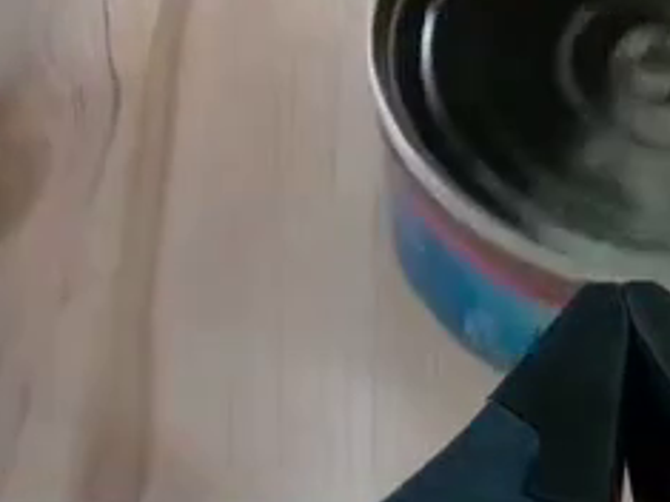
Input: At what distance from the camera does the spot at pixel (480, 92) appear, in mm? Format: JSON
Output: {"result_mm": 131}
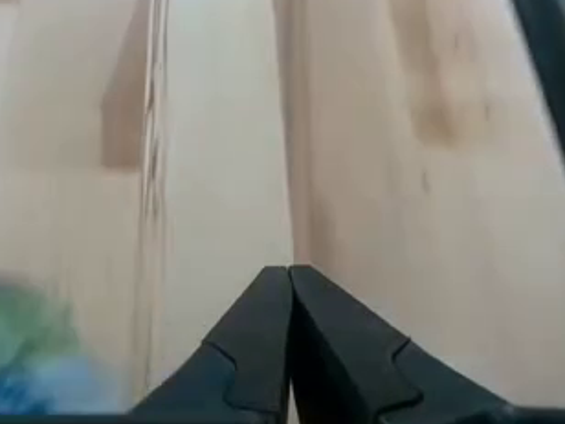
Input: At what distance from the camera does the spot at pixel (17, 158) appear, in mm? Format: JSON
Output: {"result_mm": 165}
